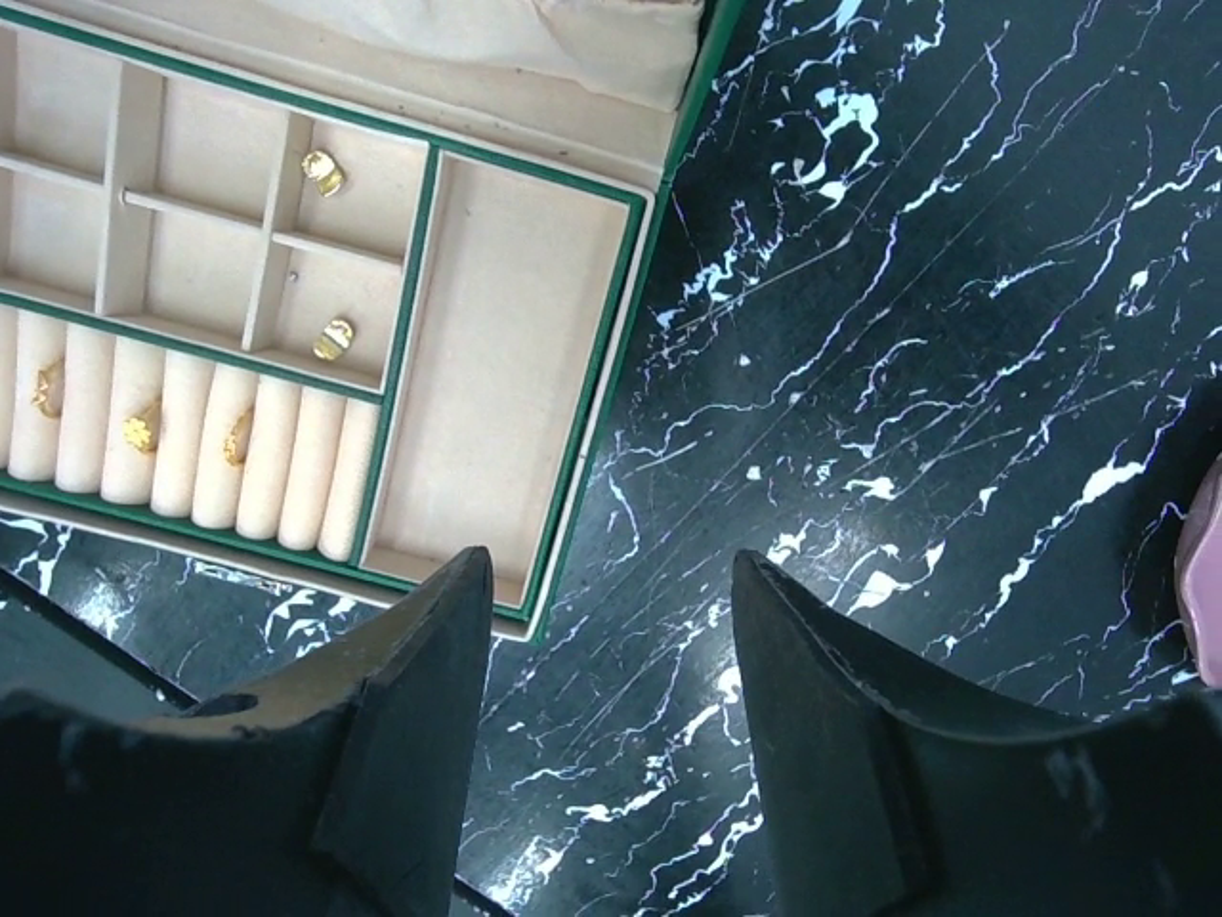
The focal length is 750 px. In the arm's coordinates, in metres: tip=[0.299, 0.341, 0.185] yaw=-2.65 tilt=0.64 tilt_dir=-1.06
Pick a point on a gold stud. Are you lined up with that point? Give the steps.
Gold stud: pixel (319, 167)
Going straight down, the gripper lands at: (618, 421)
Gap right in the picture ~ -0.098 m
Gap up in the picture ~ 0.094 m
Picture right, in the arm's axes = (cos(yaw), sin(yaw)) = (cos(-2.65), sin(-2.65)) = (-0.882, -0.472)
Picture up, in the arm's axes = (-sin(yaw), cos(yaw)) = (0.472, -0.882)
Move = gap right * picture right + gap up * picture up = -0.098 * (-0.882, -0.472) + 0.094 * (0.472, -0.882) = (0.131, -0.037) m
New position = tip + move = (0.299, 0.341) + (0.131, -0.037) = (0.430, 0.304) m
Length of the move = sqrt(0.131**2 + (-0.037)**2) = 0.136 m
Lined up (within 0.02 m)? 0.136 >= 0.02, so no
